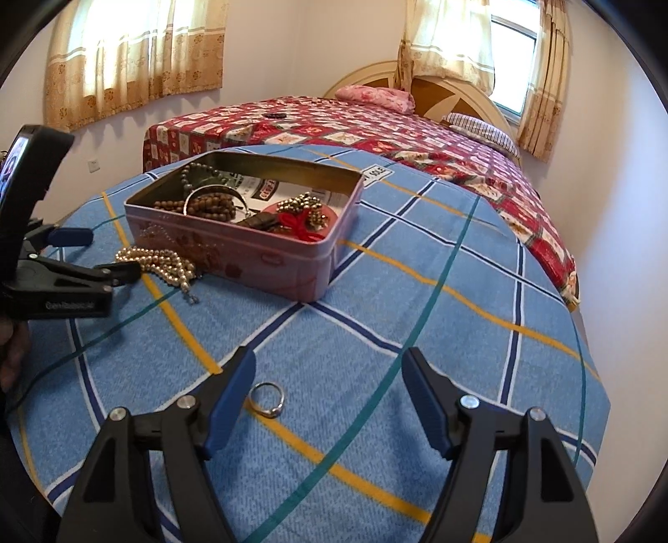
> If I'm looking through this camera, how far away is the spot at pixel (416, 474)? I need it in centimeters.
Approximately 9.5 centimeters.
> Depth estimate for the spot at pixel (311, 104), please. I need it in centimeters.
The spot at pixel (311, 104) sits about 127.9 centimeters away.
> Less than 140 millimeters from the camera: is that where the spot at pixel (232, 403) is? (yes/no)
yes
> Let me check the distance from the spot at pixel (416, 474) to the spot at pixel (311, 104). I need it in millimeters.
1687 millimeters
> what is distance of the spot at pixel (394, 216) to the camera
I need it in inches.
Looks like 10.9 inches.
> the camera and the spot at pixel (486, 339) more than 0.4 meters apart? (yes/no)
no
